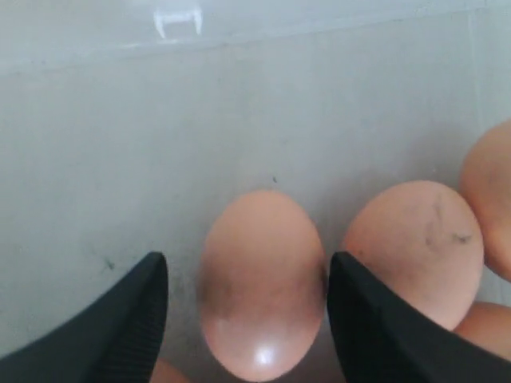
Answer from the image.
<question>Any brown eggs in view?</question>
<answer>Yes.</answer>
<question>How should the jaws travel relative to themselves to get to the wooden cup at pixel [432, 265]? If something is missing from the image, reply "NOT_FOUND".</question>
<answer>NOT_FOUND</answer>
